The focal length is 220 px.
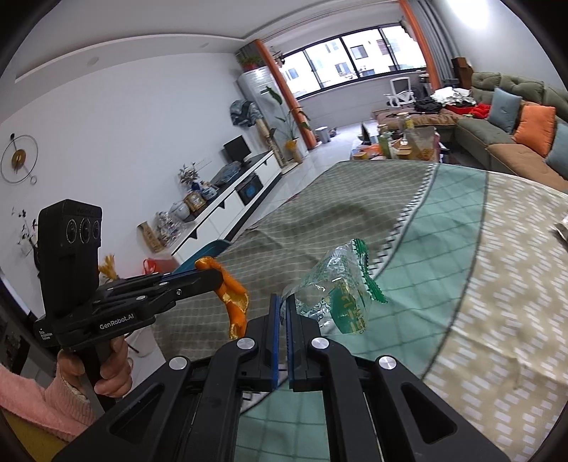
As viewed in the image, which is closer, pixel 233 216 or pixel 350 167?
pixel 350 167

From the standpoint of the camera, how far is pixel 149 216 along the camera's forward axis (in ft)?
5.326

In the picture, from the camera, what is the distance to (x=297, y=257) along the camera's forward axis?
23.7 cm

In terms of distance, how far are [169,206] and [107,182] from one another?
658mm

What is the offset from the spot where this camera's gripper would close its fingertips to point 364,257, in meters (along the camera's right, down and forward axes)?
(0.053, -0.028, 0.005)

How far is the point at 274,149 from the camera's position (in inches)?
116.22

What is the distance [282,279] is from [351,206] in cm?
12.7

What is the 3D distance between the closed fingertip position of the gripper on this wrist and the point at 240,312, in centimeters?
7.0

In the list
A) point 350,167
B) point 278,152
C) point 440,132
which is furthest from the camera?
point 278,152

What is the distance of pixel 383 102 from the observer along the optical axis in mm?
3227

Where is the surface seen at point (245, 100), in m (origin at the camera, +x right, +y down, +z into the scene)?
(-0.493, -2.062, 2.609)

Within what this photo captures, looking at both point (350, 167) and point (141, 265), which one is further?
point (141, 265)

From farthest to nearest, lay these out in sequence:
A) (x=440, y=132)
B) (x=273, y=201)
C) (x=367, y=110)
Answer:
(x=367, y=110) > (x=273, y=201) > (x=440, y=132)

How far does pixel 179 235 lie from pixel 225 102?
2.087 meters

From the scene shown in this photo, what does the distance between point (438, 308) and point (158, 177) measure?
211.4cm

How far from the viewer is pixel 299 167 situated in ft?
9.523

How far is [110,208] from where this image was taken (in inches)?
51.55

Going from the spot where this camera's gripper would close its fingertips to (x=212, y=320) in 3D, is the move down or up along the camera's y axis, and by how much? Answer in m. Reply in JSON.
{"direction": "down", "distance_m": 0.045}

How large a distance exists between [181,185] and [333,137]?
2.878m

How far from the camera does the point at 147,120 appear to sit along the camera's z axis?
5.142ft

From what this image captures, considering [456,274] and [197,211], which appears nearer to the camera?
[456,274]

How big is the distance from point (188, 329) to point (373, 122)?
4.323 metres

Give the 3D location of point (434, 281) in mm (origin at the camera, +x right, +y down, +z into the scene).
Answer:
(127, 30, 146)

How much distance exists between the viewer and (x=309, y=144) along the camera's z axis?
10.968 feet

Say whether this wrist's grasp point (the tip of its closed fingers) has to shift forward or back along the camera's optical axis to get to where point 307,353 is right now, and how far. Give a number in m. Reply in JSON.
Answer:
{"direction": "back", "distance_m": 0.054}

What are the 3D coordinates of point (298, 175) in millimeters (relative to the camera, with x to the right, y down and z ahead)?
(237, -873, 2660)

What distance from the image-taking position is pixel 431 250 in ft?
0.552
